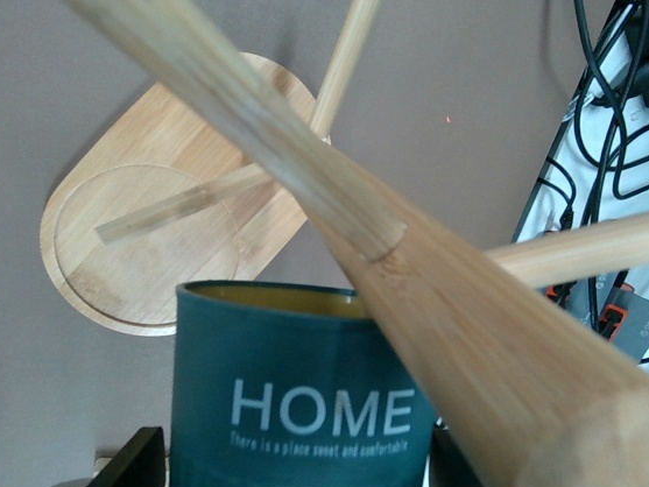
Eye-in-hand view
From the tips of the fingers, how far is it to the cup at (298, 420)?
76 mm
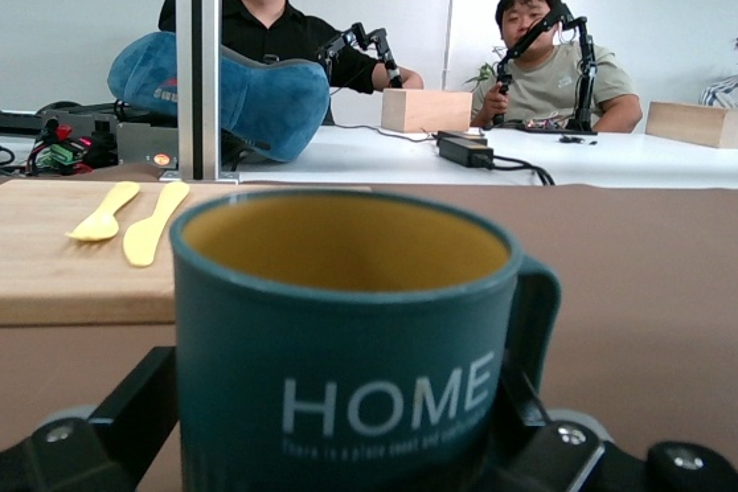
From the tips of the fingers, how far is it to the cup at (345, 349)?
85 mm
